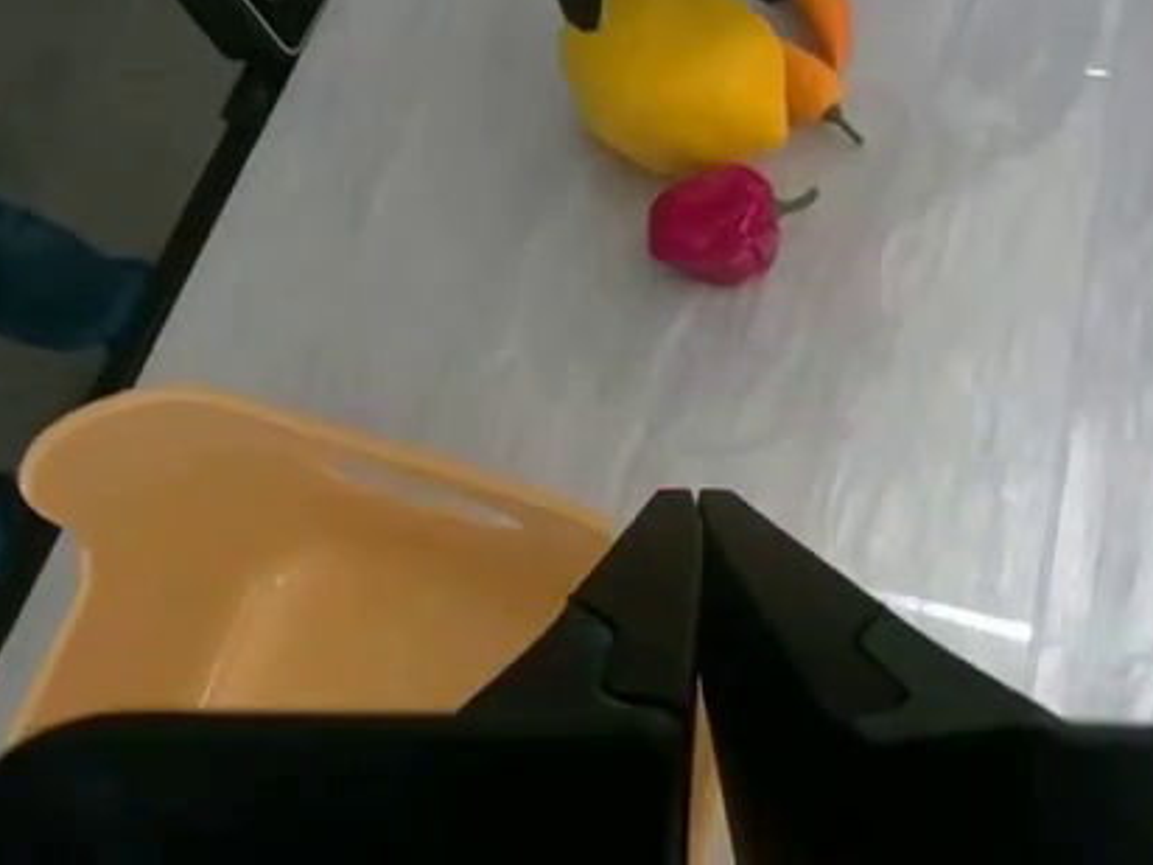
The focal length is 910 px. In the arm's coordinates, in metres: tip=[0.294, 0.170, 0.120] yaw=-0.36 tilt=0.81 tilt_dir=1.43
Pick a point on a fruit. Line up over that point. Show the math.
Fruit: at (678, 71)
Spot straight below the gripper: (771, 652)
Offset right in the image ≈ -0.011 m
Offset up in the image ≈ 0.137 m
Image right, in the arm's axes = (cos(yaw), sin(yaw)) = (cos(-0.36), sin(-0.36)) = (0.936, -0.352)
Image up, in the arm's axes = (-sin(yaw), cos(yaw)) = (0.352, 0.936)
Move = offset right · image right + offset up · image up = -0.011 · (0.936, -0.352) + 0.137 · (0.352, 0.936) = (0.038, 0.132) m
Target = tip + move = (0.294, 0.170) + (0.038, 0.132) = (0.332, 0.302) m
Length of the move = √(0.038² + 0.132²) = 0.137 m
Lined up before moving (within 0.02 m)? 0.137 ≥ 0.02, so no
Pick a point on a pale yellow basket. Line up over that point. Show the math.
Pale yellow basket: at (250, 600)
Spot straight below the gripper: (771, 652)
Offset right in the image ≈ -0.135 m
Offset up in the image ≈ 0.014 m
Image right, in the arm's axes = (cos(yaw), sin(yaw)) = (cos(-0.36), sin(-0.36)) = (0.936, -0.352)
Image up, in the arm's axes = (-sin(yaw), cos(yaw)) = (0.352, 0.936)
Move = offset right · image right + offset up · image up = -0.135 · (0.936, -0.352) + 0.014 · (0.352, 0.936) = (-0.121, 0.061) m
Target = tip + move = (0.294, 0.170) + (-0.121, 0.061) = (0.173, 0.231) m
Length of the move = √((-0.121)² + 0.061²) = 0.136 m
Lined up before moving (within 0.02 m)? 0.136 ≥ 0.02, so no
